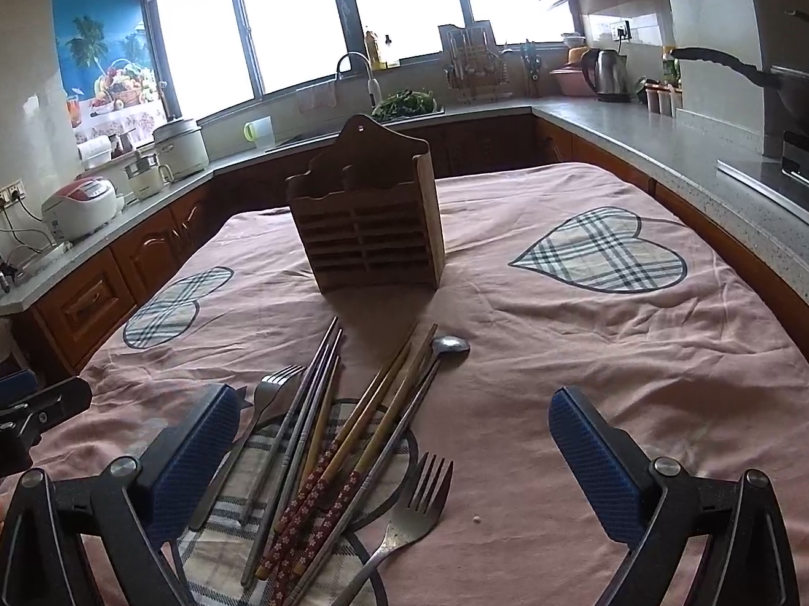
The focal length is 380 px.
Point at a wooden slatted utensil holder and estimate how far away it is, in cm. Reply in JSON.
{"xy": [365, 207], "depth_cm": 36.5}
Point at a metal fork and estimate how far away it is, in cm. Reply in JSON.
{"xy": [416, 512], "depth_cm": 18.4}
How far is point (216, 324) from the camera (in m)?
0.41
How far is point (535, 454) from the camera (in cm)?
19.8
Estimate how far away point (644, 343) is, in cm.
24.1
